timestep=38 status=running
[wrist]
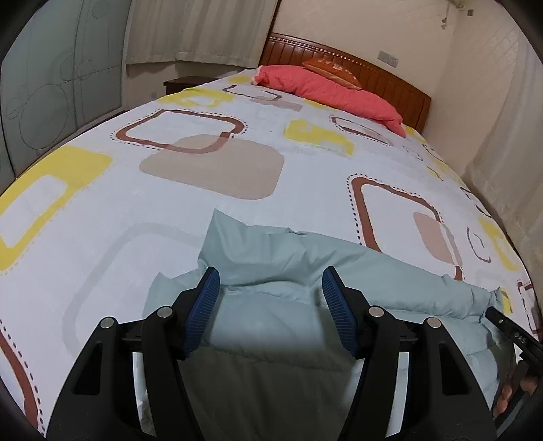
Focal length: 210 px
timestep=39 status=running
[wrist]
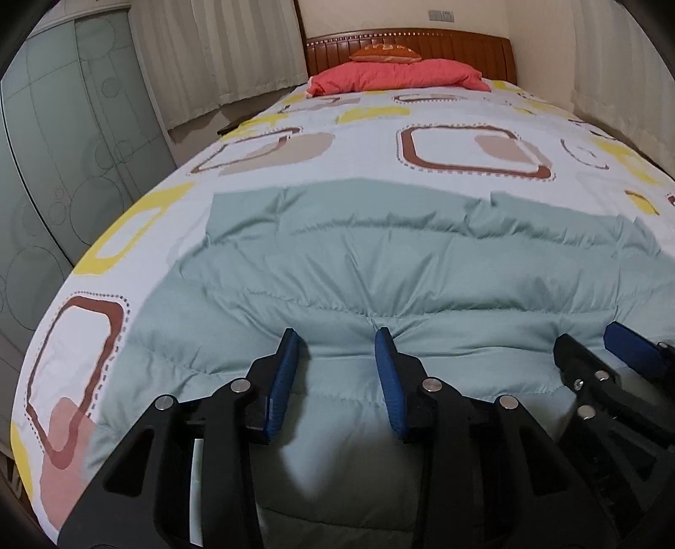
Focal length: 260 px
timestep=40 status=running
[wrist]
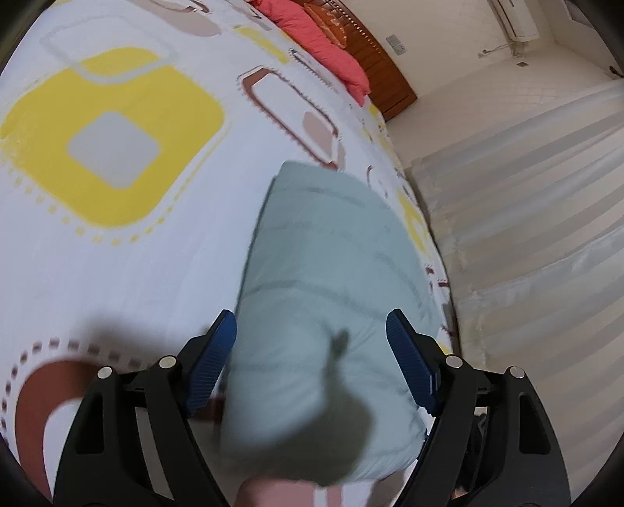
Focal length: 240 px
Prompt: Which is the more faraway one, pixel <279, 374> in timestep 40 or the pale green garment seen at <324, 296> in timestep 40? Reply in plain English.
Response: Of the two, pixel <279, 374> in timestep 40 and the pale green garment seen at <324, 296> in timestep 40, the farther is the pale green garment seen at <324, 296> in timestep 40.

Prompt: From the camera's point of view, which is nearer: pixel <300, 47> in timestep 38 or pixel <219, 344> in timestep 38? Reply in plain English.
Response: Of pixel <300, 47> in timestep 38 and pixel <219, 344> in timestep 38, the shallower in depth is pixel <219, 344> in timestep 38.

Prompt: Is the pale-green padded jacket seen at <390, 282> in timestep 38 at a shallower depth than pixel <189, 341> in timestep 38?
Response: No

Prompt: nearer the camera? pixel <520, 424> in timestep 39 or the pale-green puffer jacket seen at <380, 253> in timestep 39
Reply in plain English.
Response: Depth-wise, of pixel <520, 424> in timestep 39 and the pale-green puffer jacket seen at <380, 253> in timestep 39, the nearer is pixel <520, 424> in timestep 39.

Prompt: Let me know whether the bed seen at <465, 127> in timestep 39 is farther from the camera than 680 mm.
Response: No

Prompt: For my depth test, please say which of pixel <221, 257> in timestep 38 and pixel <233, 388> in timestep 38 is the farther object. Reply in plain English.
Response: Of pixel <221, 257> in timestep 38 and pixel <233, 388> in timestep 38, the camera is farther from pixel <221, 257> in timestep 38.

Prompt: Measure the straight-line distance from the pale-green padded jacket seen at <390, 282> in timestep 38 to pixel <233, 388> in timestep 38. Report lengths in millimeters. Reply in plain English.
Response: The segment joining the pale-green padded jacket seen at <390, 282> in timestep 38 and pixel <233, 388> in timestep 38 has a length of 147 mm.

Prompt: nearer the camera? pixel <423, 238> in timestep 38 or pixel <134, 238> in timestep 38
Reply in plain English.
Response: Of pixel <423, 238> in timestep 38 and pixel <134, 238> in timestep 38, the camera is closer to pixel <134, 238> in timestep 38.

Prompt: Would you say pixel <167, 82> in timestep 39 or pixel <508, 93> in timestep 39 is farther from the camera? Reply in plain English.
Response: When pixel <167, 82> in timestep 39 and pixel <508, 93> in timestep 39 are compared by camera distance, the farther is pixel <167, 82> in timestep 39.

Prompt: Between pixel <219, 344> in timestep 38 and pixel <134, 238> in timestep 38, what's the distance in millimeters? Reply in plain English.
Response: The distance from pixel <219, 344> in timestep 38 to pixel <134, 238> in timestep 38 is 122 mm.

